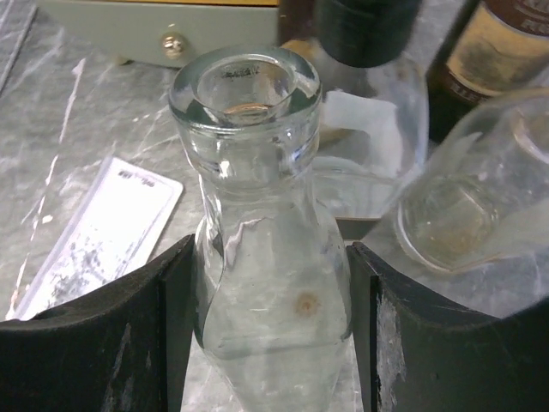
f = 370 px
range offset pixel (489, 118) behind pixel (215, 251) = 2.7 in
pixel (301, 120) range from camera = 3.9 in
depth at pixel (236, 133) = 3.7 in
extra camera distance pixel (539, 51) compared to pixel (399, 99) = 3.8 in
